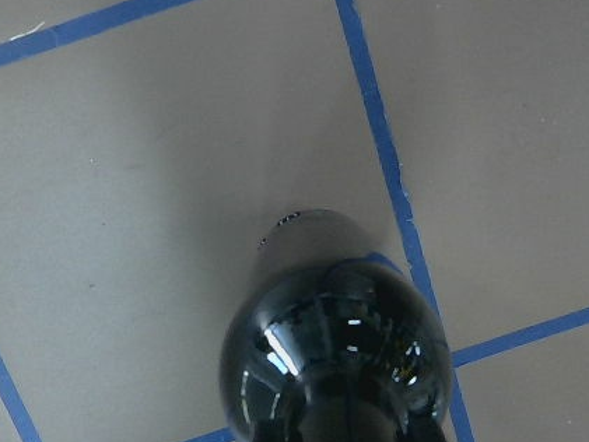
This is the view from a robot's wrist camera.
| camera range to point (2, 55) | 32.0 cm. |
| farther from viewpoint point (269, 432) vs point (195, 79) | Point (195, 79). |
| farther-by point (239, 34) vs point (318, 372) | 14.9 cm. |
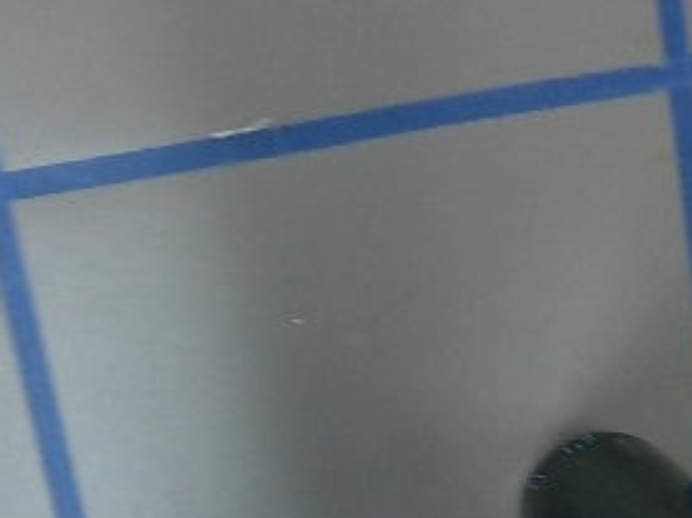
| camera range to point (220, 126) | 40.5 cm. |
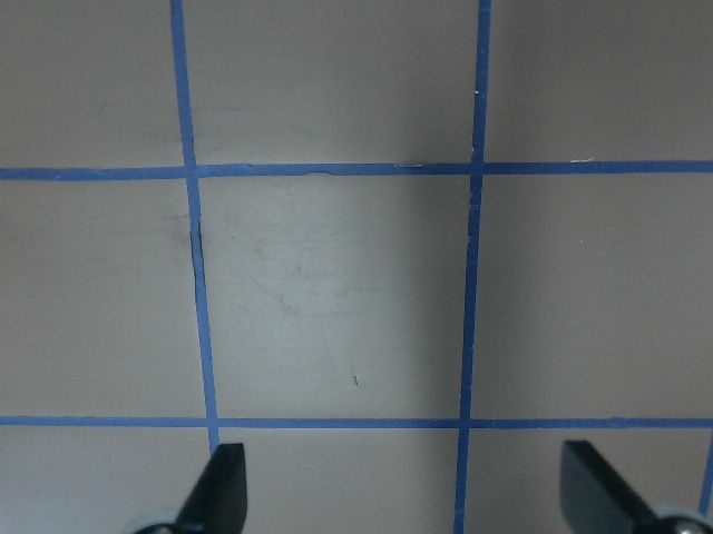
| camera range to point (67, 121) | 42.6 cm. |
